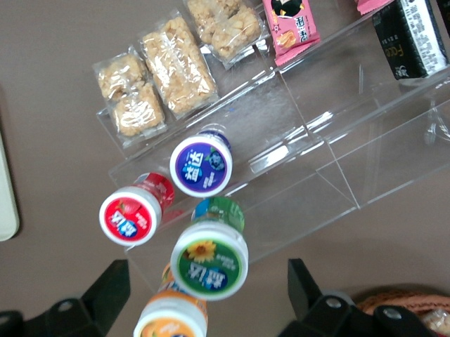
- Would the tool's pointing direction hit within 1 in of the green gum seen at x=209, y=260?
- yes
